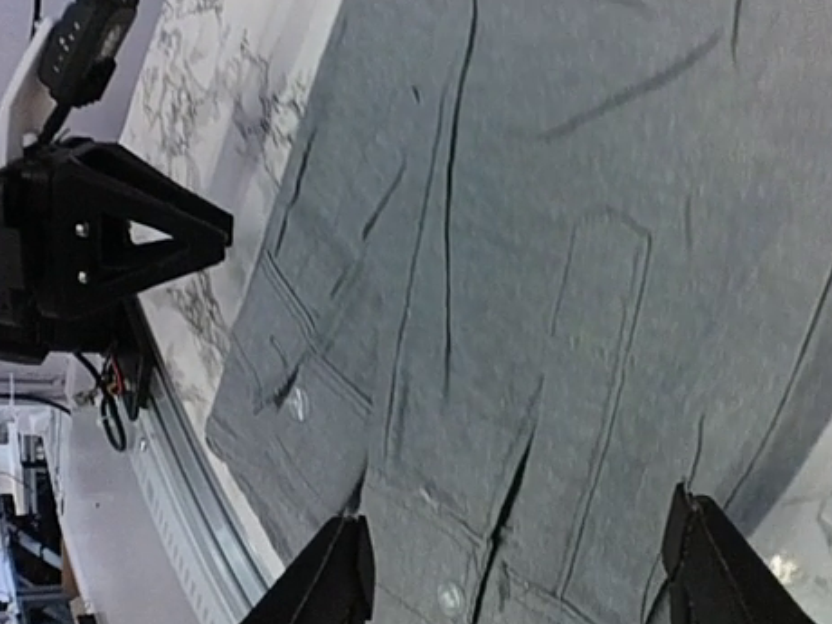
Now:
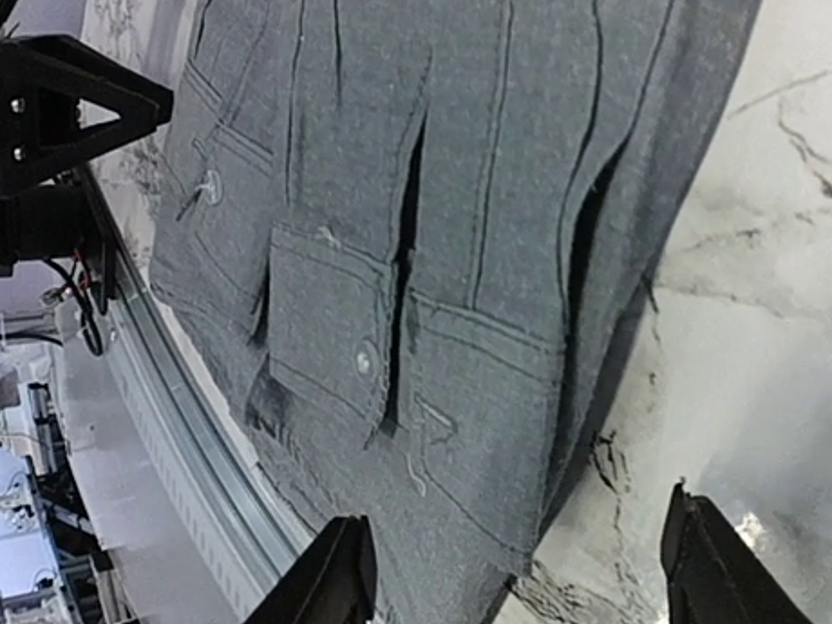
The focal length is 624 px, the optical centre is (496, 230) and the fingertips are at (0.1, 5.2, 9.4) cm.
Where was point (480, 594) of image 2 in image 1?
out of view
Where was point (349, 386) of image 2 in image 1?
[431, 608]
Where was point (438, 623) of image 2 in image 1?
out of view
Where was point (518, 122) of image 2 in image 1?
[618, 480]
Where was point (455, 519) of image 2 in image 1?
out of view
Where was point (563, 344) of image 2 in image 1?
out of view
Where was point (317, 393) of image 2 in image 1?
[396, 605]
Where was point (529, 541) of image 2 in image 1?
out of view
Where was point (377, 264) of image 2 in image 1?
[473, 536]
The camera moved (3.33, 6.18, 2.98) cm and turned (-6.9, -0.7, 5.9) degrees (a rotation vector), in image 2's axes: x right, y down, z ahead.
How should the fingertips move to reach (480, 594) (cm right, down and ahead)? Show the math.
Same point in image 1: out of view, so can't triangulate
Depth by eye ~ 13.1 cm
Right of the camera ~ -0.4 cm
Down from the camera ~ 8.6 cm
Offset = (right, down, depth) - fingertips = (-0.4, 8.6, 13.1) - (0.1, 5.2, 9.4) = (-0.5, 3.4, 3.7) cm
Between the fingers? no
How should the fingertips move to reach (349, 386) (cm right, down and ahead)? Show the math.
Same point in image 1: (431, 608)
Lens distortion: too large to triangulate
Depth by eye ~ 16.4 cm
Right of the camera ~ -4.0 cm
Down from the camera ~ 4.3 cm
Offset = (right, down, depth) - fingertips = (-4.0, 4.3, 16.4) - (0.1, 5.2, 9.4) = (-4.1, -0.9, 7.0) cm
Between the fingers? no
